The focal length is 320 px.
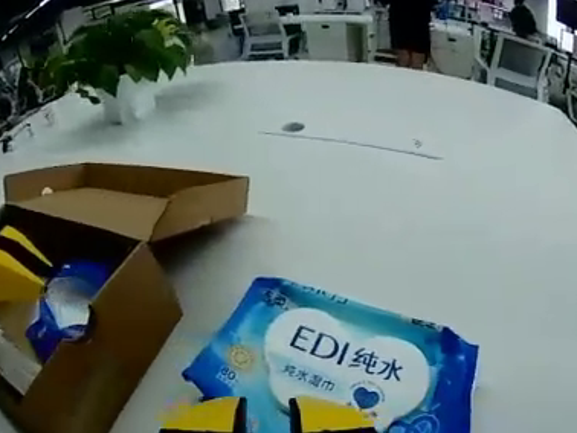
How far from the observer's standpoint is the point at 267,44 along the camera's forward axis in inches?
121.92

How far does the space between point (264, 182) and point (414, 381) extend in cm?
31.2

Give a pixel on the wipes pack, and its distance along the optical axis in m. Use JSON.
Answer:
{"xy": [348, 377], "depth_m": 0.174}

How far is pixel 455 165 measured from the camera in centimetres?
43.1

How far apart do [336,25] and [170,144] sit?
2860mm

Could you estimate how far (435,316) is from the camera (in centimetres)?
24.2

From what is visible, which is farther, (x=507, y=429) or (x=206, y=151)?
(x=206, y=151)

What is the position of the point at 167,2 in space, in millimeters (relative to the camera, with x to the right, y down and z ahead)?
(-2247, -4345, 5002)

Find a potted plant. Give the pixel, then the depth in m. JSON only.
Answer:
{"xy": [135, 49], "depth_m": 0.599}

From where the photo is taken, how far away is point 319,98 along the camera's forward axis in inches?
26.84

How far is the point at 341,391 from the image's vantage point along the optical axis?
0.551 ft

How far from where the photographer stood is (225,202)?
11.79 inches

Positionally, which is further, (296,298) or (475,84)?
(475,84)

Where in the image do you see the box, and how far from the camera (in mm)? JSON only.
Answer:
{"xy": [104, 339], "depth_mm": 178}

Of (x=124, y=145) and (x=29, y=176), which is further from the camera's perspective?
(x=124, y=145)

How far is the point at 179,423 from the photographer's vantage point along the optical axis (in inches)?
3.03

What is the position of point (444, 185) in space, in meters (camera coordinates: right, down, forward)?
(0.207, -0.046, 0.392)

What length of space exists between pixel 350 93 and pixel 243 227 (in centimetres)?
49.3

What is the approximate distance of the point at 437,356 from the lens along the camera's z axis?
18.1cm
